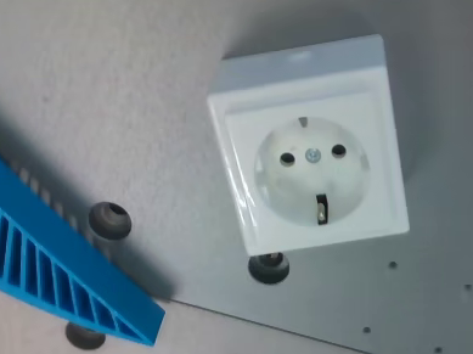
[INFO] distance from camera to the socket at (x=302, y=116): 24 cm
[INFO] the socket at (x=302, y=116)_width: 6 cm
